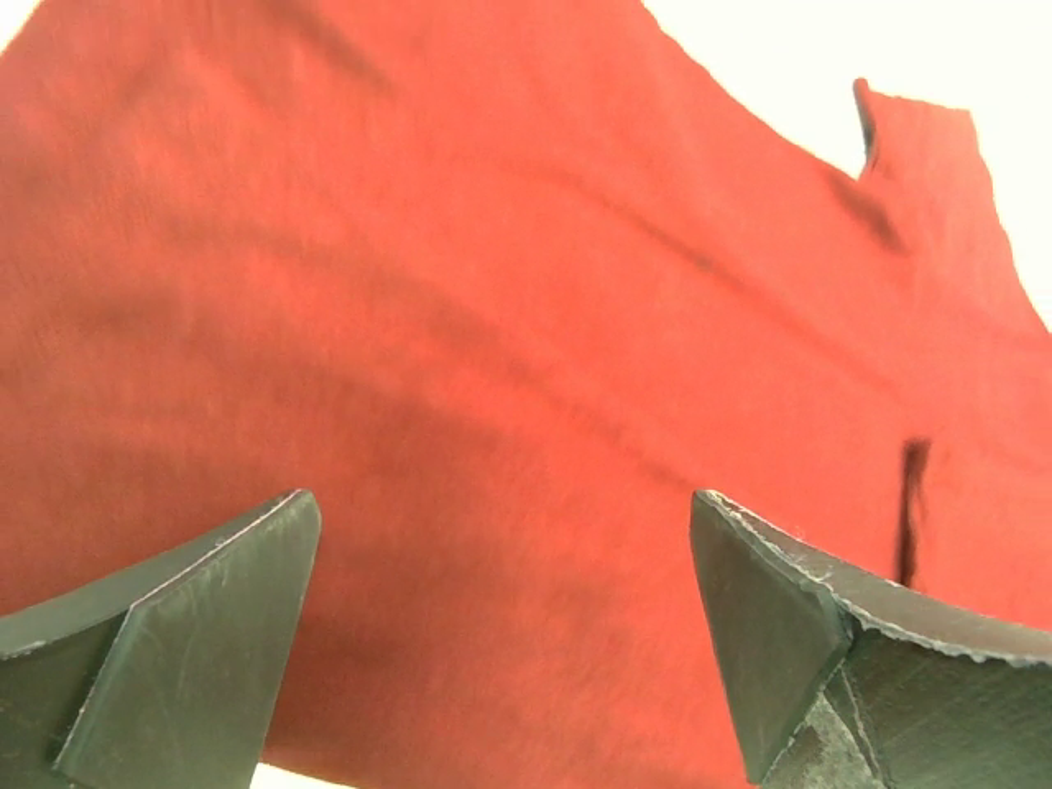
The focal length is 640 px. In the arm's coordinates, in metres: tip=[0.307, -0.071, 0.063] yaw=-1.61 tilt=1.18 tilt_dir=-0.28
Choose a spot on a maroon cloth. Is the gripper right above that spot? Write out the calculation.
Maroon cloth: at (466, 270)
Where the gripper would land: (419, 521)
Offset right in the picture: about 0.013 m
Offset up in the picture: about 0.085 m
Picture right, in the arm's axes = (cos(yaw), sin(yaw)) = (cos(-1.61), sin(-1.61)) = (-0.039, -0.999)
Picture up, in the arm's axes = (-sin(yaw), cos(yaw)) = (0.999, -0.039)
Move = offset right * picture right + offset up * picture up = 0.013 * (-0.039, -0.999) + 0.085 * (0.999, -0.039) = (0.084, -0.016) m
New position = tip + move = (0.307, -0.071) + (0.084, -0.016) = (0.391, -0.087) m
Distance to move = sqrt(0.084^2 + (-0.016)^2) = 0.086 m
Lined up (within 0.02 m)? 0.086 >= 0.02, so no
